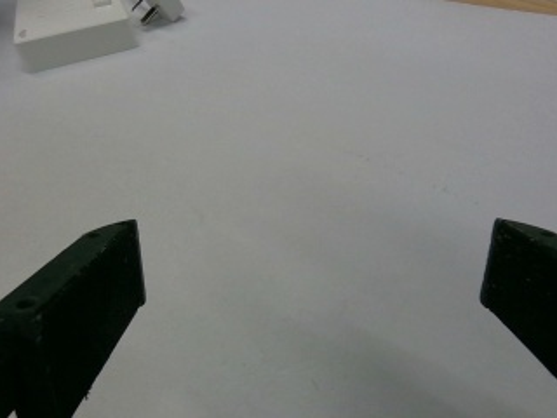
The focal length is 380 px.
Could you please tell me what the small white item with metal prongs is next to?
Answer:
A white box-like object
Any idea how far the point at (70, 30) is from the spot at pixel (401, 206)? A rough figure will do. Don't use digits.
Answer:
two hundred seventy-four millimetres
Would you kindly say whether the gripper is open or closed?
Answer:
Open
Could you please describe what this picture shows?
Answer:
Two black gripper fingers reach in from the left and right over a mostly bare white surface, with a white box-like object and a small white piece with metal prongs near the top left.
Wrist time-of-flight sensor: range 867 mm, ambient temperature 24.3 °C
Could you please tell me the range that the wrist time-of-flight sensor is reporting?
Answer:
867 mm
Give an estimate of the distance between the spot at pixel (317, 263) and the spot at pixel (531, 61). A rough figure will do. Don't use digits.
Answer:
two hundred twenty-two millimetres
